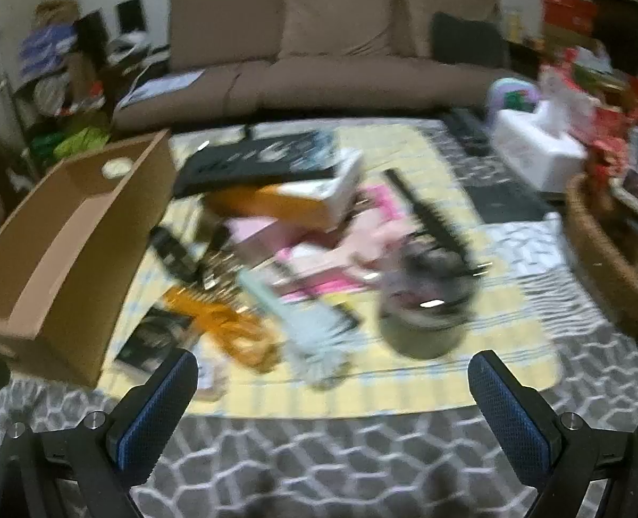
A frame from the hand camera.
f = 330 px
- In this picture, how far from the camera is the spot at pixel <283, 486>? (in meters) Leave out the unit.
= 0.191
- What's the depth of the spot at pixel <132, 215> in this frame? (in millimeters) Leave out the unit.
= 324
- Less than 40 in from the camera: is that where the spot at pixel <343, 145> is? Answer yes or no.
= yes
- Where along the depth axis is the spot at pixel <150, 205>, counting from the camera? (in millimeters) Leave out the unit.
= 369
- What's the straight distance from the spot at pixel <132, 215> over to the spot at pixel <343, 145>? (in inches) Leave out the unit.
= 14.8
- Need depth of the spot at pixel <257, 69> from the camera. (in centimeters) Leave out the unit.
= 113.8
